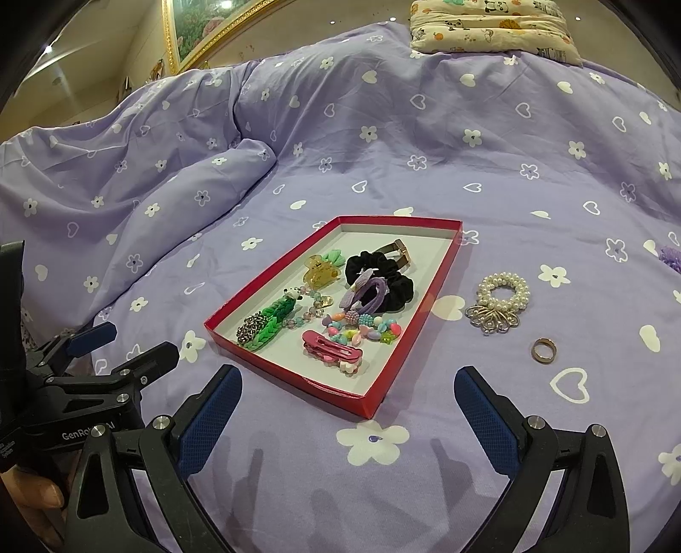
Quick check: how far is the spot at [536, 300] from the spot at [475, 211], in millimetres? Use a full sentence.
The vector from the spot at [536, 300] to the spot at [475, 211] has a length of 214 millimetres.
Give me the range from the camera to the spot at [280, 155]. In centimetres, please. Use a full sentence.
In this image, the depth of the spot at [280, 155] is roughly 72.3 centimetres.
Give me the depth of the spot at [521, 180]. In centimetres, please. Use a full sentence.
Seen from the camera, the spot at [521, 180] lies at a depth of 39.0 centimetres.
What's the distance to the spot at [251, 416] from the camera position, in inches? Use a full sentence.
In this image, the depth of the spot at [251, 416] is roughly 6.8 inches.
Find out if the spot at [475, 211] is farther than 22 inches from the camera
no
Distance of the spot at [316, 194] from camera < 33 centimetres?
no
